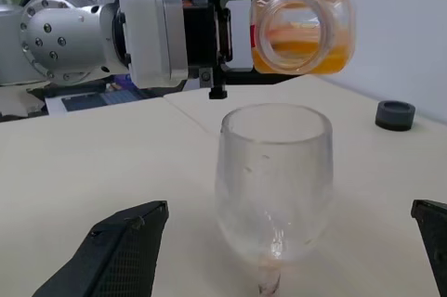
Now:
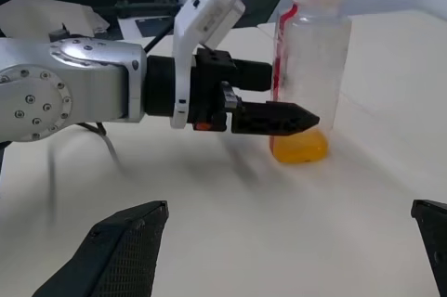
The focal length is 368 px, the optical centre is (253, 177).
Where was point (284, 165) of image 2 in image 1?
hidden
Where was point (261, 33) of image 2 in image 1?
[166, 101]
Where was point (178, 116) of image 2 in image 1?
moved
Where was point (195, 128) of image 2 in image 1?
moved
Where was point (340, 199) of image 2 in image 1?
[206, 229]
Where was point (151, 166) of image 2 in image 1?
[48, 222]
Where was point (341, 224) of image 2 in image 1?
[202, 248]
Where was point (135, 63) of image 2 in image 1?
moved
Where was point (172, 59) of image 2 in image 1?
moved
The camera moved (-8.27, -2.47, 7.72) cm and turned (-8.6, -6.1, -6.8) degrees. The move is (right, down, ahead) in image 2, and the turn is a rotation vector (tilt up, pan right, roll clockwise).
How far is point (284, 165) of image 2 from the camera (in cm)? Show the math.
In image 1: hidden, so can't triangulate
Depth by eye: about 33.3 cm
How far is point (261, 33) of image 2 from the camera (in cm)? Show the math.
In image 1: (166, 101)
Lens distortion: small
Without the rotation = (166, 101) rotated by (8.6, 6.1, 6.8) degrees = (217, 35)
Shift in x = 217 - 261 = -44 px
Pixels from centre = 217 - 253 = -36 px
Depth = (focal length * move right - pixels from centre * move ahead) / shift = (368 * (-8.27) - (-36) * 7.72) / (-44) = (-3043.36 - (-277.92)) / (-44) = -2765.44 / (-44) = 62.9 cm
